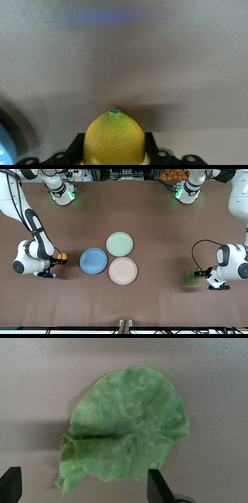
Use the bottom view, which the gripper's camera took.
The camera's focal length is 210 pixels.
depth from camera for the lettuce located at (x=127, y=435)
A rough figure will do. Say it as you would aloud.
Answer: twenty-one centimetres
The lettuce located at (x=127, y=435): how wide? A rough figure will do. Say it as you would aloud.
Answer: twelve centimetres
